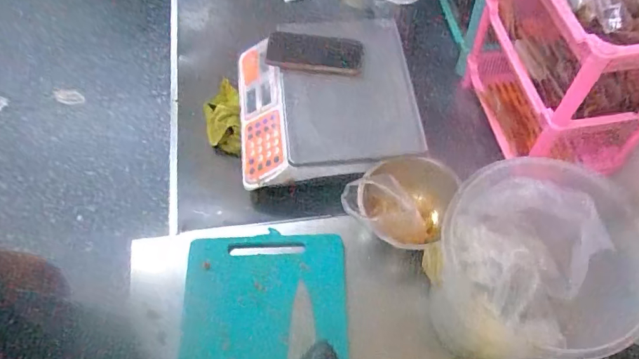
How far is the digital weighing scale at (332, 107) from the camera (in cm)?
85.2
